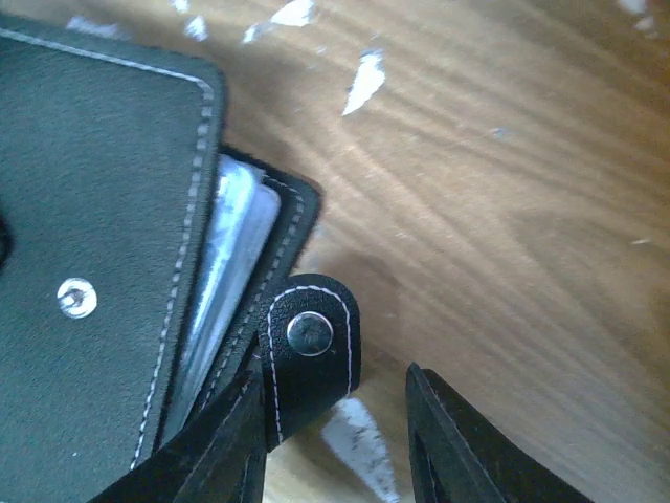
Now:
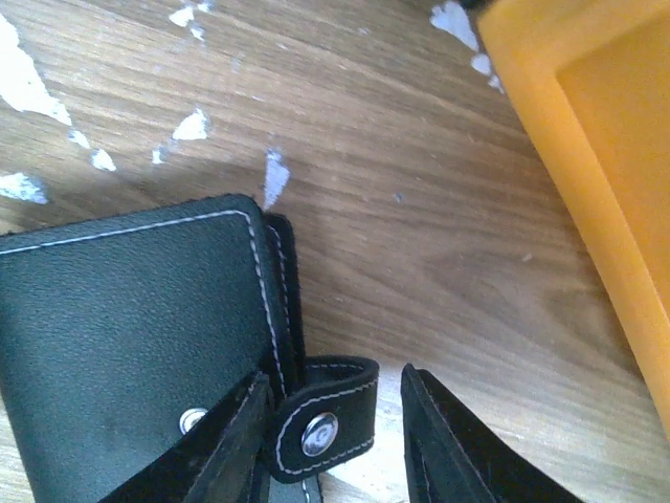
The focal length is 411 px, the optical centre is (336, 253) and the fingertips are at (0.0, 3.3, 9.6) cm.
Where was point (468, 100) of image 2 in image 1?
[608, 39]
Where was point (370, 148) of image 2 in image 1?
[479, 70]
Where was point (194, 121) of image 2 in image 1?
[300, 5]
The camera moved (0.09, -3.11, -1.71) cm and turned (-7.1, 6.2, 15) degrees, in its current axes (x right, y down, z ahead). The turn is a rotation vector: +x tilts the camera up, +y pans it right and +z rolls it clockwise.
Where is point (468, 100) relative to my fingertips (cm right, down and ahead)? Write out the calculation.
Match in image 1: (608, 39)
Lens distortion: small
With the camera's turn undone = (608, 39) rotated by (7.1, -6.2, -15) degrees = (497, -76)
Disparity in y = -76 - 100 = -176 px
Pixels from centre = -76 - 253 = -329 px
Depth = (focal length · move down - pixels from centre · move ahead) / disparity = (411 · (-3.11) - (-329) · (-1.71)) / (-176) = (-1278.21 - 562.59) / (-176) = -1840.8 / (-176) = 10.5 cm
Right of the camera = (x - centre x) · depth / focal length = (468 - 336) · 10.5 / 411 = 3.4 cm
Down from the camera = (y - centre y) · depth / focal length = (100 - 253) · 10.5 / 411 = -3.9 cm
Offset = (right, down, depth) - fingertips = (3.4, -3.9, 10.5) - (0.0, 3.3, 9.6) = (3.4, -7.2, 0.9) cm
Between the fingers? no
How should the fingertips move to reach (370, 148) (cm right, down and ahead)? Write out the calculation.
Match in image 1: (479, 70)
Lens distortion: small
With the camera's turn undone = (479, 70) rotated by (7.1, -6.2, -15) degrees = (379, -16)
Disparity in y = -16 - 148 = -164 px
Pixels from centre = -16 - 253 = -269 px
Depth = (focal length · move down - pixels from centre · move ahead) / disparity = (411 · (-3.11) - (-269) · (-1.71)) / (-164) = (-1278.21 - 459.99) / (-164) = -1738.2 / (-164) = 10.6 cm
Right of the camera = (x - centre x) · depth / focal length = (370 - 336) · 10.6 / 411 = 0.9 cm
Down from the camera = (y - centre y) · depth / focal length = (148 - 253) · 10.6 / 411 = -2.7 cm
Offset = (right, down, depth) - fingertips = (0.9, -2.7, 10.6) - (0.0, 3.3, 9.6) = (0.9, -6.0, 1.0) cm
Between the fingers? no
